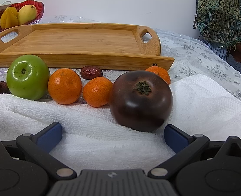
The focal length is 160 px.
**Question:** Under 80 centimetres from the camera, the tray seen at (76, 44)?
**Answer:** Yes.

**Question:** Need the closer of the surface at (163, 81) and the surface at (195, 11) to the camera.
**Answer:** surface at (163, 81)

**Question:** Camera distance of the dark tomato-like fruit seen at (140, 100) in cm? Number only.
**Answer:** 14.1

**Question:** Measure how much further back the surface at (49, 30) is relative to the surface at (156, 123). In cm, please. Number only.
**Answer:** 26.8

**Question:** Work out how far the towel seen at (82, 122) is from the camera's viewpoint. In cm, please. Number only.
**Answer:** 14.7

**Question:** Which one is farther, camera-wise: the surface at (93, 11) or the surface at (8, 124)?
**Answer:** surface at (93, 11)

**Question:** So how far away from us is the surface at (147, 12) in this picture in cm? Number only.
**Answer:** 67.9

